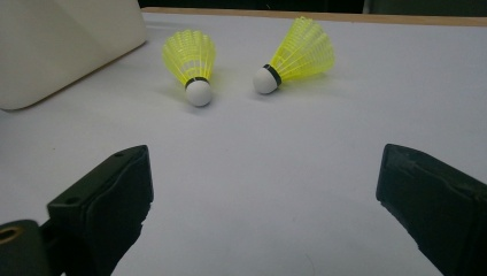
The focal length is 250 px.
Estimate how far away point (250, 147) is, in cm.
21.1
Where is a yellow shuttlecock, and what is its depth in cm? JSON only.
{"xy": [188, 48], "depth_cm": 26.8}
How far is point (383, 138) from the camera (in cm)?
20.0
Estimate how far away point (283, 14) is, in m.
0.478
